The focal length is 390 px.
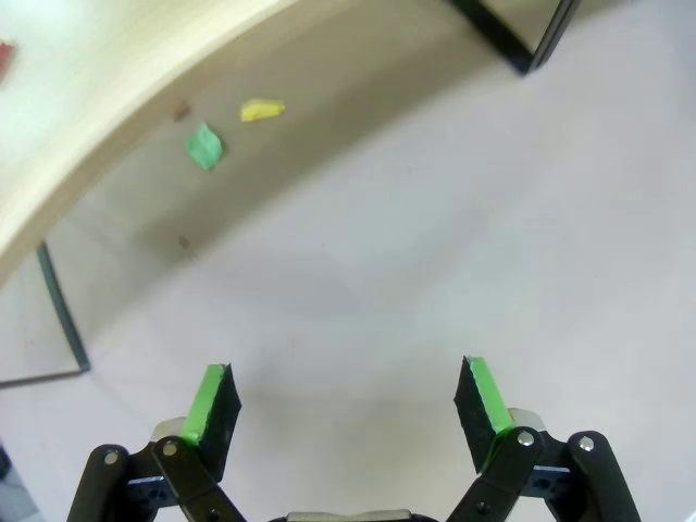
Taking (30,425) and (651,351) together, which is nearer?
(651,351)

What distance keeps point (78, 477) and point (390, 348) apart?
273 millimetres

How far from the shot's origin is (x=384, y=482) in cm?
22.3

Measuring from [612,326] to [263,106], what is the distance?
0.271 m

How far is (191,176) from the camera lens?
24.3cm

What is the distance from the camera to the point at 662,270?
0.211m

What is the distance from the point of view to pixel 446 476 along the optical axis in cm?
22.0

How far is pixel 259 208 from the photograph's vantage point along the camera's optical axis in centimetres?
23.8

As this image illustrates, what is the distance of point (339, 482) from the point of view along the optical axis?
0.738 ft

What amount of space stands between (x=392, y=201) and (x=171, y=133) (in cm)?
15.7

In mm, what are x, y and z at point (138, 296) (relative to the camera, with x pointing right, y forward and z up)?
(-136, 242, -18)

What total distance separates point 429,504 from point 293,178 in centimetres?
22.5

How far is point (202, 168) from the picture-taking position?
243 millimetres

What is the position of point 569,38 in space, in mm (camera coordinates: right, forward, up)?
(170, 223, 172)

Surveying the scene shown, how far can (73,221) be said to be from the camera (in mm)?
247

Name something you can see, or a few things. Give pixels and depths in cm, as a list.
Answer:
- green scrap (203,147): 24.2 cm
- yellow scrap (262,109): 23.9 cm
